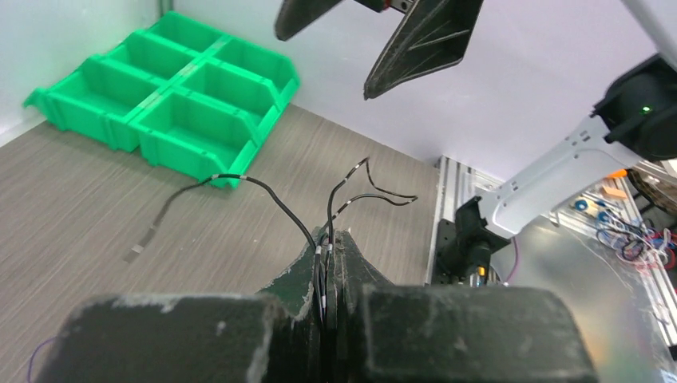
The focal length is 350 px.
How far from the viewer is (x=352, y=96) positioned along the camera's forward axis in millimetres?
814

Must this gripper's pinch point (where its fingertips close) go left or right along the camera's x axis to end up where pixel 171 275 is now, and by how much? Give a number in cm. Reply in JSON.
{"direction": "left", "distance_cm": 23.0}

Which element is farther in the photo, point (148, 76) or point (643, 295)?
point (643, 295)

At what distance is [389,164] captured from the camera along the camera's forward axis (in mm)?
772

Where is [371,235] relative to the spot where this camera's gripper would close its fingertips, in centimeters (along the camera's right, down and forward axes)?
(6.4, 6.1, 48.1)

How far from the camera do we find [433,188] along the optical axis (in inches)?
30.24

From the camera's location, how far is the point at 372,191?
70.5cm

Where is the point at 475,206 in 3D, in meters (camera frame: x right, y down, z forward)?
(0.219, 0.022, 0.551)

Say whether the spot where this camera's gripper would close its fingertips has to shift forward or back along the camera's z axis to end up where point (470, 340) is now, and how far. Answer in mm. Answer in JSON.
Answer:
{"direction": "back", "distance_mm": 118}

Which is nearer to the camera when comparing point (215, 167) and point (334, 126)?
point (215, 167)

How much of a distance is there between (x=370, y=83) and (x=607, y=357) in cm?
70.2

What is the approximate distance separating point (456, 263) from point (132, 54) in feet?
2.487

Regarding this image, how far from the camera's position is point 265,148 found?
68.9cm

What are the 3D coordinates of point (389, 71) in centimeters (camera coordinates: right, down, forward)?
(3.2, -7.6, 21.5)

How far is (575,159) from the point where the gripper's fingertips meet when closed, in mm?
402

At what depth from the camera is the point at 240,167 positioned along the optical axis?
0.588 metres

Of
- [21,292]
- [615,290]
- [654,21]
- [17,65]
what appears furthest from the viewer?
[615,290]

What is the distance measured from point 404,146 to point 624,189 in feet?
2.323

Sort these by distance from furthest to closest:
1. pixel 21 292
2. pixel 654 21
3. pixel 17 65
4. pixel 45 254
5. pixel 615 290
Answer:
pixel 615 290 → pixel 17 65 → pixel 45 254 → pixel 21 292 → pixel 654 21

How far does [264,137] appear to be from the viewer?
2.184ft

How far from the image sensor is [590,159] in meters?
0.409

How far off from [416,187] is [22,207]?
2.200ft

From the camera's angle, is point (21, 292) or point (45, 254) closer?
point (21, 292)

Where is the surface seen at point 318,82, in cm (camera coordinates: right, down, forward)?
(-4.6, -25.9, 81.3)

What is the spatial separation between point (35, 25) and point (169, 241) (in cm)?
40.1

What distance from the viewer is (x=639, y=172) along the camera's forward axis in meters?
1.146

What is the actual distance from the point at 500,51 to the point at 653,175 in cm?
89.5
